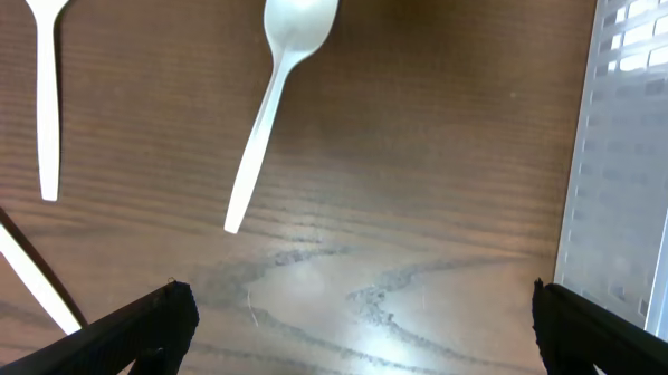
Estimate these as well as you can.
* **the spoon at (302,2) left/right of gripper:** Left
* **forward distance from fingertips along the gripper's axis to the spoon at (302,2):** 5.9 inches
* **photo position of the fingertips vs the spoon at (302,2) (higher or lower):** Lower
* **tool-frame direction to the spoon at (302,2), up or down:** Up
